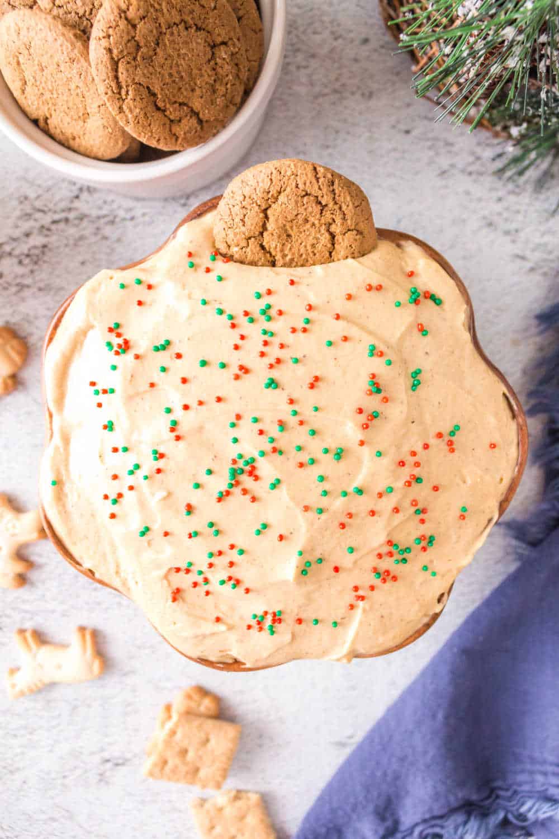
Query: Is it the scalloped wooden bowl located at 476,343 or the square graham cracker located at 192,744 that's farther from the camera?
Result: The square graham cracker.
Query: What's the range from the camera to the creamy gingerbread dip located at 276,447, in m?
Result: 0.348m.
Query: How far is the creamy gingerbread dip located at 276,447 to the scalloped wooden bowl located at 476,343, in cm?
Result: 7.1cm.
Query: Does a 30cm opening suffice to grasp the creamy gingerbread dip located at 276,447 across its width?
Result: Yes.
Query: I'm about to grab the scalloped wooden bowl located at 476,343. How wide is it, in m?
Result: 0.151m.
